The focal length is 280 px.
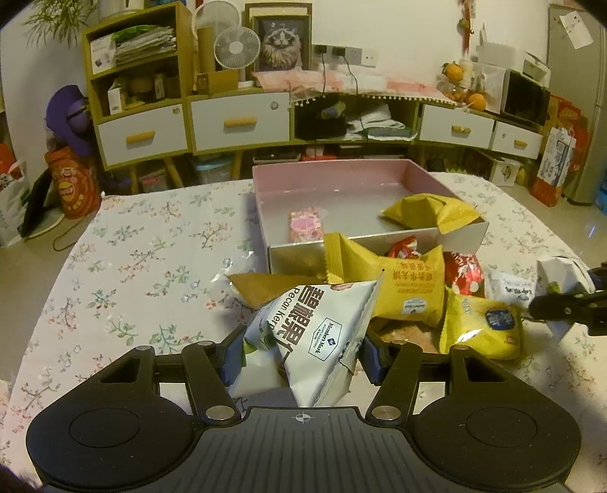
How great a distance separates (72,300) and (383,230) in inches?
15.05

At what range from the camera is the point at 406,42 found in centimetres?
102.7

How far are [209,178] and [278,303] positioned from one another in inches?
42.78

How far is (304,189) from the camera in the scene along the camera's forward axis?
0.41 meters

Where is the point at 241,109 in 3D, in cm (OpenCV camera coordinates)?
(-22.9, -55.3, 90.5)

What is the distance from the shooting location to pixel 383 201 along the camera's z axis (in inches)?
15.57

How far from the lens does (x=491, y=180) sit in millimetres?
1279

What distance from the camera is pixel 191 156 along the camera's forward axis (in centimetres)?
102.1

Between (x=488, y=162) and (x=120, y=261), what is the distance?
1677 mm

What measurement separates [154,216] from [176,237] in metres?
0.08

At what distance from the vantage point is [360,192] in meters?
0.41

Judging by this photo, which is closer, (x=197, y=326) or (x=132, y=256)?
(x=197, y=326)

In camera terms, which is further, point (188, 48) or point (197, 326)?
point (188, 48)

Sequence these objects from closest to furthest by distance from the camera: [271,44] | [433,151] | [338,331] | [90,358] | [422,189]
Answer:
[338,331] → [90,358] → [422,189] → [271,44] → [433,151]

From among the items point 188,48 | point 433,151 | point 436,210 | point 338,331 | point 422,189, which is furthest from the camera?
point 433,151

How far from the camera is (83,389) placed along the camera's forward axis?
0.05m

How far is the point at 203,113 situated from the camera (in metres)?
0.88

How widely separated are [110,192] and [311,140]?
0.92 meters

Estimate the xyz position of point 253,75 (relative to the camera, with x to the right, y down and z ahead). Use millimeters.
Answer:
(-200, -736, 930)

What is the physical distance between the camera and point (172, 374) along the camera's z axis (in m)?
0.08

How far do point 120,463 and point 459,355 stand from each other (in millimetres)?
100

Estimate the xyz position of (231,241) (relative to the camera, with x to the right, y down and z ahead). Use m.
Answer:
(-0.085, -0.024, 0.324)

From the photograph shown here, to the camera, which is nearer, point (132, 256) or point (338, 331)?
point (338, 331)
